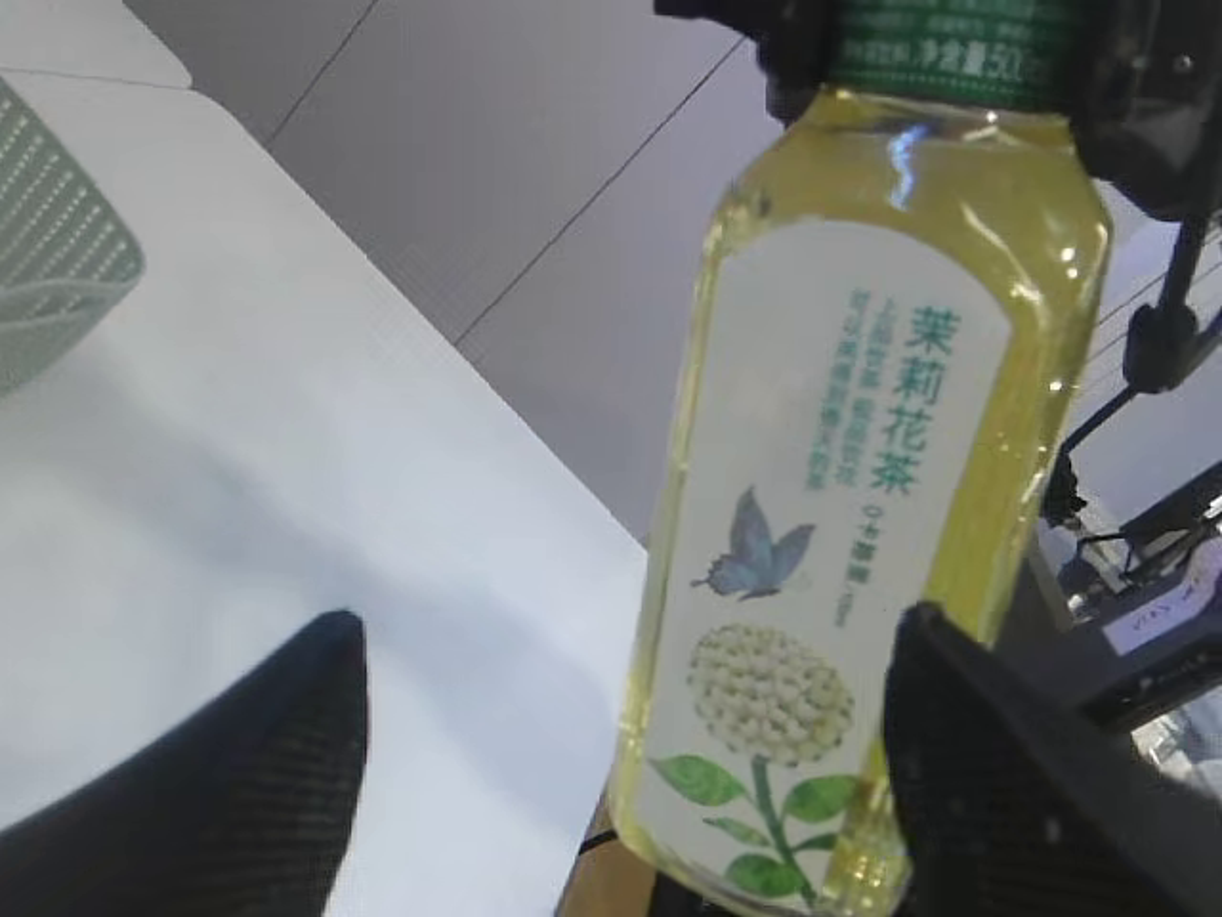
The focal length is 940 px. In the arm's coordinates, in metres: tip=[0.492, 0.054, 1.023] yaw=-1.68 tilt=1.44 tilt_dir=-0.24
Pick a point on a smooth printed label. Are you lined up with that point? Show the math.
Smooth printed label: at (814, 574)
Where the gripper would land if it went straight down: below the image
Gap right in the image ≈ 0.020 m
Gap up in the image ≈ 0.020 m
Image right, in the arm's axes = (cos(yaw), sin(yaw)) = (cos(-1.68), sin(-1.68)) = (-0.109, -0.994)
Image up, in the arm's axes = (-sin(yaw), cos(yaw)) = (0.994, -0.109)
Move = gap right * image right + gap up * image up = 0.020 * (-0.109, -0.994) + 0.020 * (0.994, -0.109) = (0.018, -0.022) m
Goal = tip + move = (0.492, 0.054) + (0.018, -0.022) = (0.510, 0.032) m
Distance to move = sqrt(0.018^2 + (-0.022)^2) = 0.028 m
Lined up (within 0.02 m)? 0.028 >= 0.02, so no
